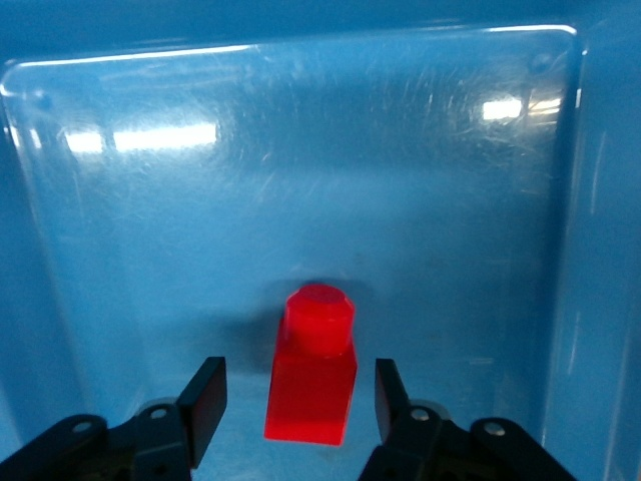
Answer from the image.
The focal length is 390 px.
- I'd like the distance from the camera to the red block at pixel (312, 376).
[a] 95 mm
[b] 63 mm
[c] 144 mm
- [c] 144 mm
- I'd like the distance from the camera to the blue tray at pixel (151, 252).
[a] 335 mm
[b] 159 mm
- [b] 159 mm
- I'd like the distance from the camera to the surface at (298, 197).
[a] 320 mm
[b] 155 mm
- [b] 155 mm
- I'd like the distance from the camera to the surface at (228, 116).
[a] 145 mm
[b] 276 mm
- [a] 145 mm
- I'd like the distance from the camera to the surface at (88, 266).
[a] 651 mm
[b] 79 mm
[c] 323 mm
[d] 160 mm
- [d] 160 mm
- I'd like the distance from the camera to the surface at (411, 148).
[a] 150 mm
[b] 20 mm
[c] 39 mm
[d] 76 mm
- [a] 150 mm
